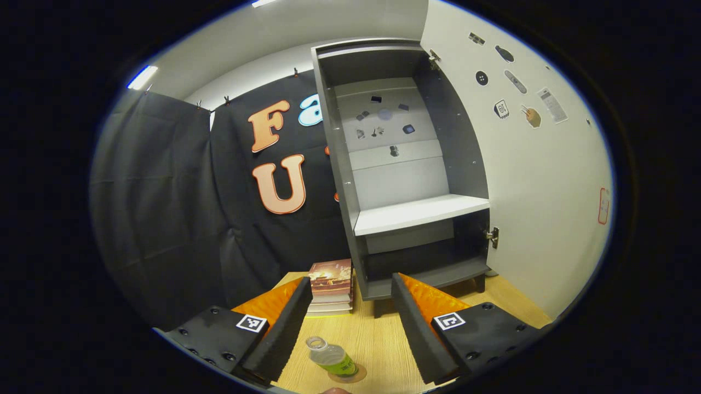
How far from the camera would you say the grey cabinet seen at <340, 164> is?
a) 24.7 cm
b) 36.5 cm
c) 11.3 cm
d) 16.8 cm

b

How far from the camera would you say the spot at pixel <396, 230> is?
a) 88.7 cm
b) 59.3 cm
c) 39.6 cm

b

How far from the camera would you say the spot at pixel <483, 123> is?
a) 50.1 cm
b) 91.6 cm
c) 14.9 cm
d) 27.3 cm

d

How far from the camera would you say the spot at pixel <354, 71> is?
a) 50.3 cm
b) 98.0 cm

a

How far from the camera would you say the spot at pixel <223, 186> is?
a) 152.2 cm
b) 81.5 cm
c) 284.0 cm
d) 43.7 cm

b

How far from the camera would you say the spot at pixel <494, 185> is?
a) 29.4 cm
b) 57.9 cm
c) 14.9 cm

a

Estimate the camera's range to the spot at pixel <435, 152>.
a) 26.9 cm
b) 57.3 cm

b

